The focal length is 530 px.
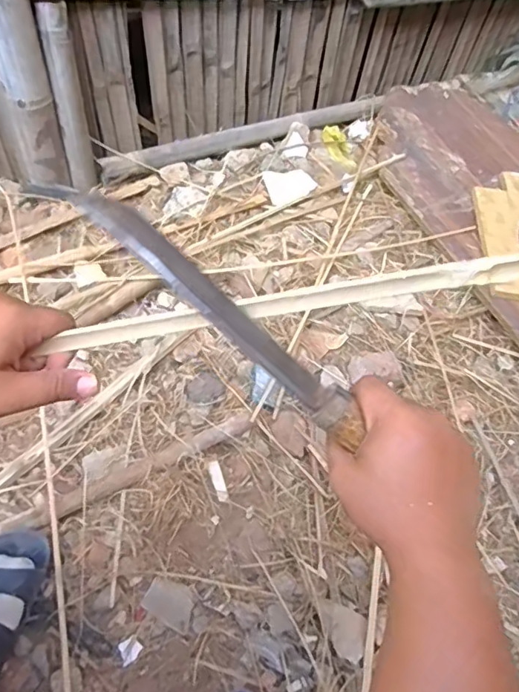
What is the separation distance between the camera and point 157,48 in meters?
0.977

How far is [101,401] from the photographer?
2.793 feet

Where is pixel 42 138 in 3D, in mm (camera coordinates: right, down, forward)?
(-392, -376, 945)

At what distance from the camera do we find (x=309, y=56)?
3.815ft

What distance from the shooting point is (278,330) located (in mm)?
993

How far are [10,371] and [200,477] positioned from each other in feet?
1.687

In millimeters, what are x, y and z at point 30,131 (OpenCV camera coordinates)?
(-407, -380, 925)

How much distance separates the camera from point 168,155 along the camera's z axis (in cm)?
109.9

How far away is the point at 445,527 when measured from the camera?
315mm

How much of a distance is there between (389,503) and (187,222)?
83.8 centimetres

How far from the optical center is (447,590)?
0.295 m

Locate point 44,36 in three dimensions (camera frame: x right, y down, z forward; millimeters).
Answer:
(-341, -493, 823)

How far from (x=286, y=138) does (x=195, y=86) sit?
24.7cm

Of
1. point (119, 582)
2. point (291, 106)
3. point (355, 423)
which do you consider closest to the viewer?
point (355, 423)

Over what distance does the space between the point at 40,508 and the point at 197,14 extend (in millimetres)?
894

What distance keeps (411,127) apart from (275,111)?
34.2 centimetres

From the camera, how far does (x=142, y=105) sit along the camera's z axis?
1051 millimetres

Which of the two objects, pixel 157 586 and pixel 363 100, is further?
pixel 363 100

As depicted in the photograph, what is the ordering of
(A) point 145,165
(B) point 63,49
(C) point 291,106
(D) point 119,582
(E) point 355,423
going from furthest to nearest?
(C) point 291,106 → (A) point 145,165 → (B) point 63,49 → (D) point 119,582 → (E) point 355,423

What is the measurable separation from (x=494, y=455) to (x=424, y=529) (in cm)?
65.3

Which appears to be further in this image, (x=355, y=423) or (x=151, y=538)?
(x=151, y=538)

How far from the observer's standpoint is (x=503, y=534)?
0.837 m

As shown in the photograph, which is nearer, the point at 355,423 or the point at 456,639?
the point at 456,639
